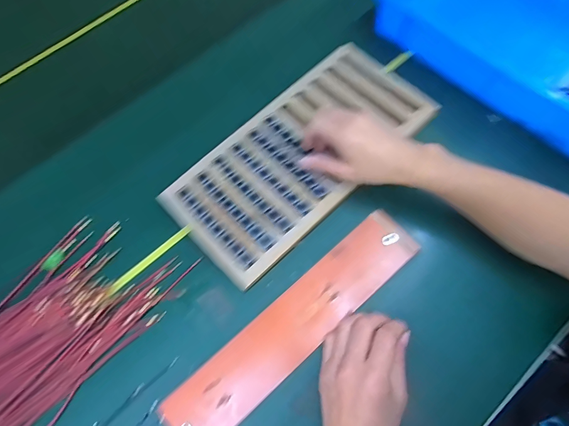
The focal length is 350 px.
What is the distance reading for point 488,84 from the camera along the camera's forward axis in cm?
47.4

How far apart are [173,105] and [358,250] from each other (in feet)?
1.634

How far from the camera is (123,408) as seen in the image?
1.312 feet

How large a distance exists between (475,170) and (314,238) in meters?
0.205

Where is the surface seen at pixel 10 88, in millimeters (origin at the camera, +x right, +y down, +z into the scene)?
(-471, -214, 608)

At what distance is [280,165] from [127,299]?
0.258 m

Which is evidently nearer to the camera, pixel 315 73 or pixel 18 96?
pixel 315 73

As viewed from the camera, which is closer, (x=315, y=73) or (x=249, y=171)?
(x=249, y=171)

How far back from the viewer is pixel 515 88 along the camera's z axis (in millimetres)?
441

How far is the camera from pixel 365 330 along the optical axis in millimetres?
363

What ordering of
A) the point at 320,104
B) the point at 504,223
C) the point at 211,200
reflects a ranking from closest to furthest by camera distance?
the point at 504,223, the point at 211,200, the point at 320,104

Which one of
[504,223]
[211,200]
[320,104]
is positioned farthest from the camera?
[320,104]

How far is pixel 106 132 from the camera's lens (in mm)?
690

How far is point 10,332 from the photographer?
414 millimetres

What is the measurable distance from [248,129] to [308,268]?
0.682 ft

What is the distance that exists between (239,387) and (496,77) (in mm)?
496

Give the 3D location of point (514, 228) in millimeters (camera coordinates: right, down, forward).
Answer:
(254, 18, 392)

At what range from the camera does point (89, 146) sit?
26.77 inches

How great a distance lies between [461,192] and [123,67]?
625mm

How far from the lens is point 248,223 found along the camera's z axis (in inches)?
17.52

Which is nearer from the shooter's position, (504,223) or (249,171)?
(504,223)

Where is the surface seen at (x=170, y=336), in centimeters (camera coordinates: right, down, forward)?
(-13.7, 14.9, 42.6)

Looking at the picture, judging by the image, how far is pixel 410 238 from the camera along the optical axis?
1.462 ft
